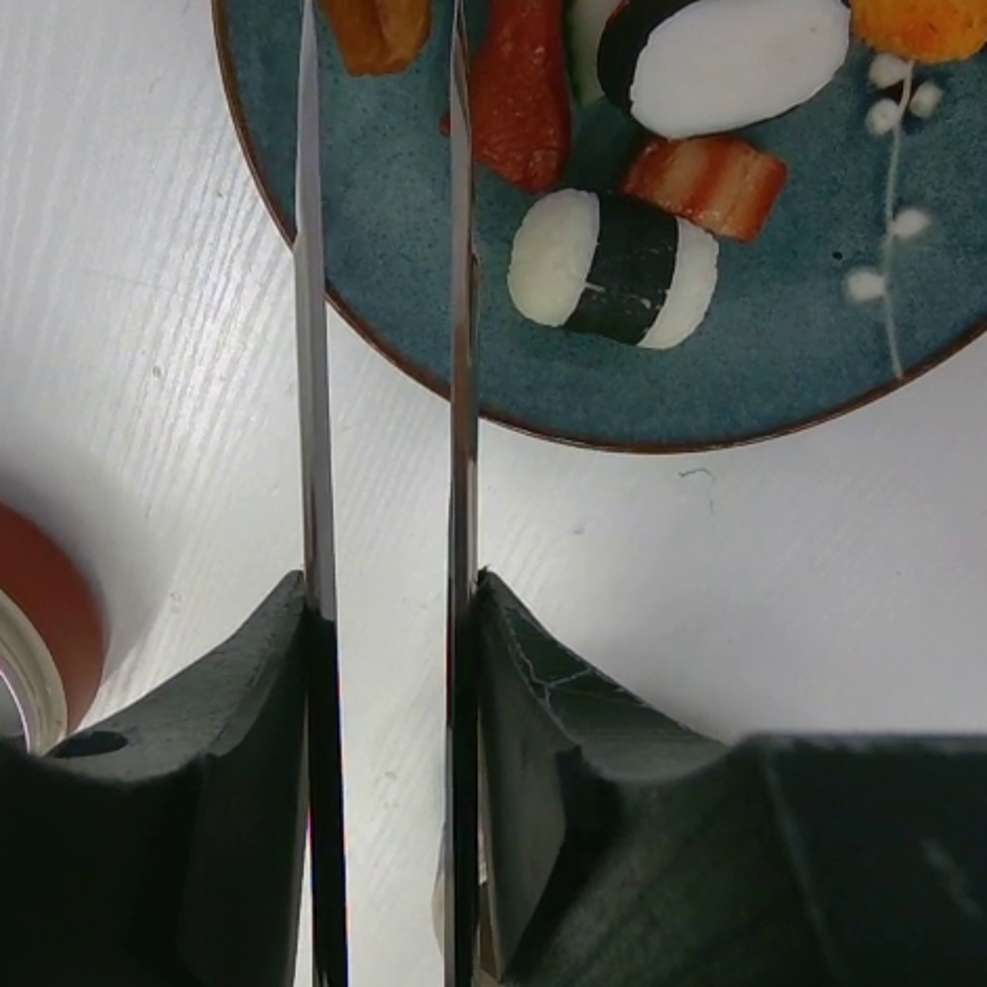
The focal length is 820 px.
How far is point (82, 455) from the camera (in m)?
0.27
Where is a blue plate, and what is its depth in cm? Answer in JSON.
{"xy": [793, 351], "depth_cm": 21.0}
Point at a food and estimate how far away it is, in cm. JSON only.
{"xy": [610, 267], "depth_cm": 18.5}
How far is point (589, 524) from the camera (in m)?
0.26
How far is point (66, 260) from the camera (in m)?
0.24
